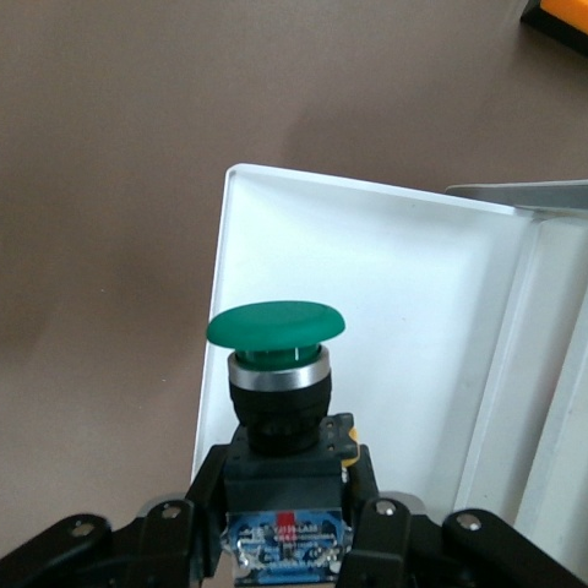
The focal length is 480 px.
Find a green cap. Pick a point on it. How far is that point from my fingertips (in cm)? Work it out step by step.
Where the fingertips would meet: at (288, 468), depth ≈ 16.4 cm
Green cap: at (272, 336), depth ≈ 12.7 cm
Ahead = object depth − fingertip depth = 12.7 − 16.4 = -3.7 cm
Right of the fingertips ≈ -0.2 cm
Down from the fingertips ≈ -4.9 cm
Distance = √(ahead² + right² + down²) = √((-3.7)² + (-0.2)² + (-4.9)²) = 6.1 cm
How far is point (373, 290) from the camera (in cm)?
33.4
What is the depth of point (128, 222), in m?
0.392
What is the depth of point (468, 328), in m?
0.342
